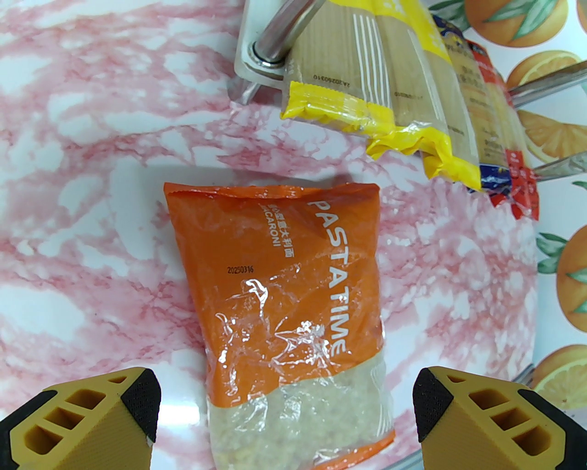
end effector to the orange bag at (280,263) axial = 4.2 in
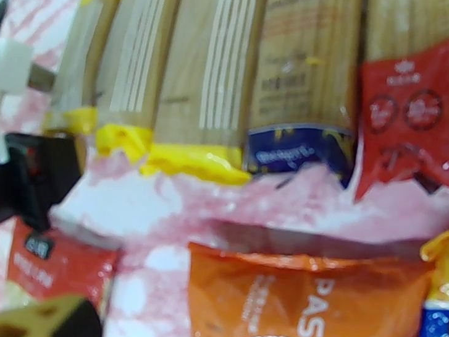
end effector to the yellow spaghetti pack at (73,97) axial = 9.2 in
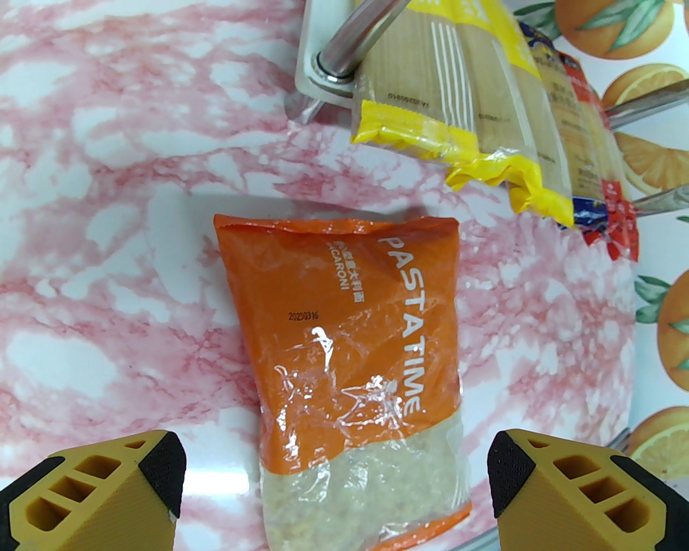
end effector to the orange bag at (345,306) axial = 4.3 in
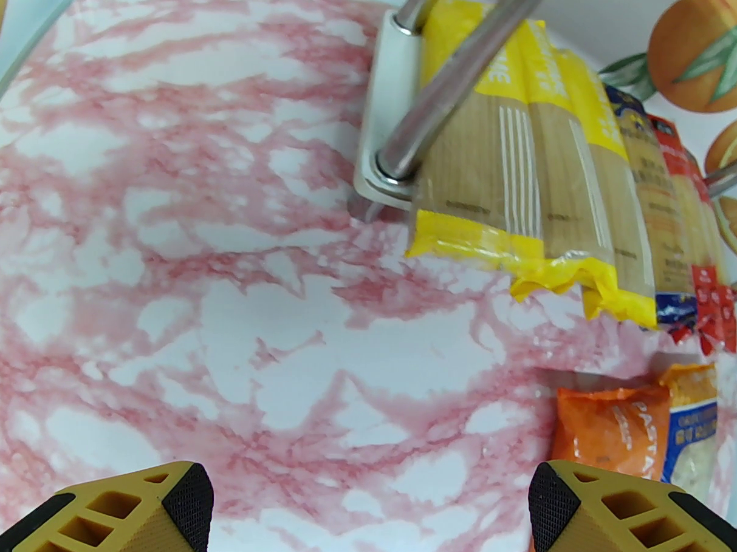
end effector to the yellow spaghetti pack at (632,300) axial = 6.0 in
